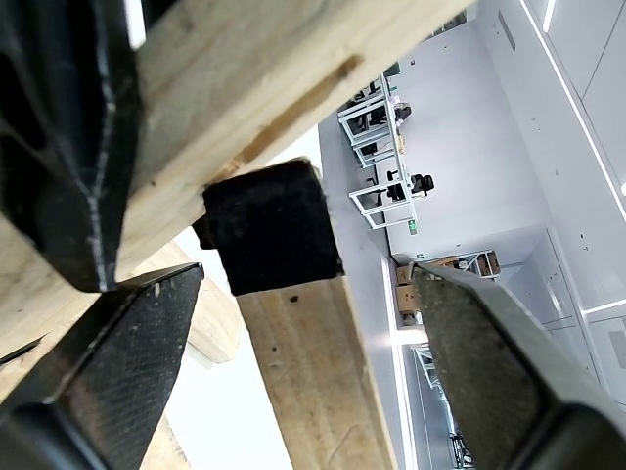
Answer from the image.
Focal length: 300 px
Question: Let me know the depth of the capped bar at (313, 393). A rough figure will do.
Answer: That's 9 cm.

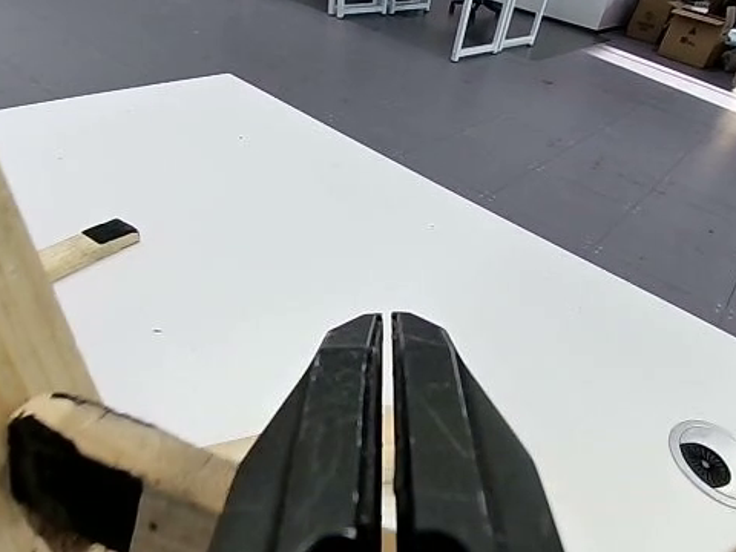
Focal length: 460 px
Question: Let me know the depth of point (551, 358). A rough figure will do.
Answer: That's 32 cm.

